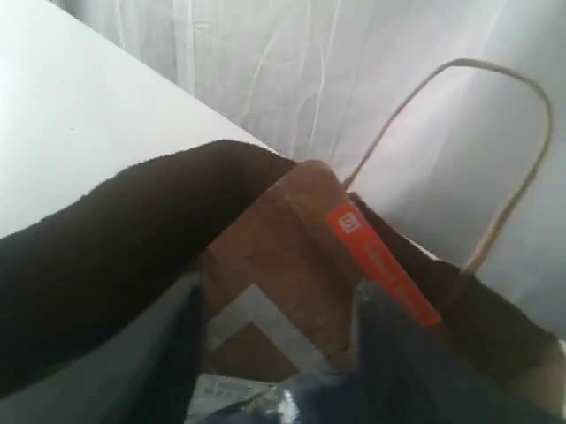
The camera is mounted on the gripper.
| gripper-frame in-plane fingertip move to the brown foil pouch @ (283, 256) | right by 2 mm, then down by 24 mm |
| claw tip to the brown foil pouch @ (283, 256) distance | 78 mm |
